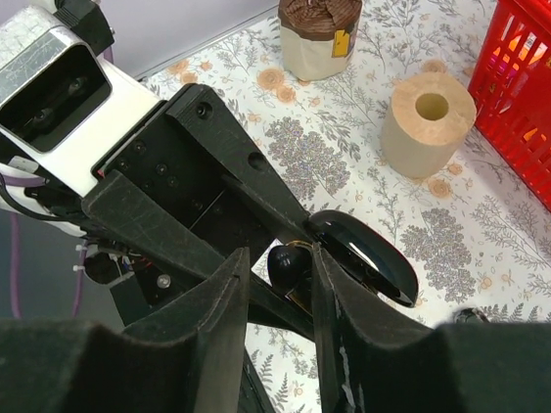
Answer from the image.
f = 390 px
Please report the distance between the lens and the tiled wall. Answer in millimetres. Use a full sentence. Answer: I can't find the tiled wall in this picture.
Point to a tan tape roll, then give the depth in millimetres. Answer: (x=429, y=123), 470 millimetres
